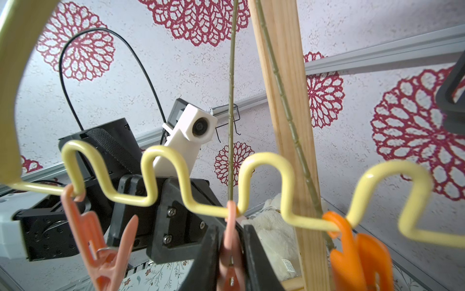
* **gripper-frame vertical shift to the pink clothespin at <105, 261> (centimeters; count up as positive):** -2.5
* **offset from gripper axis to the orange clothespin at <364, 260> (centimeters; use signs: + is right and up):** +7.0, -0.2
* **L/R of the pink clothespin at <105, 261> w.r.t. gripper:** left
* **sideways offset of the red flower at <410, 136> from fingertips (centimeters; positive means right):** +33.3
* **the red flower at <410, 136> along-axis offset from the fingertips (centimeters):** 21.4
